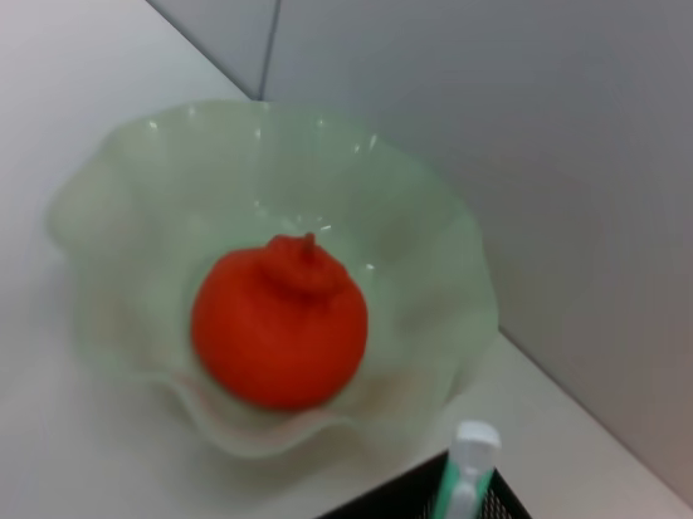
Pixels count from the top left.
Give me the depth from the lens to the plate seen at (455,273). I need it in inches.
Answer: around 15.7 in
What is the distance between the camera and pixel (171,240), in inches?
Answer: around 16.2 in
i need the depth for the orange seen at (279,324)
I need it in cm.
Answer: around 34.4 cm
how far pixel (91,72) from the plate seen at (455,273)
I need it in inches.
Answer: around 10.8 in
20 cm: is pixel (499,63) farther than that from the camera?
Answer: yes
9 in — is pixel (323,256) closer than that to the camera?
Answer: no
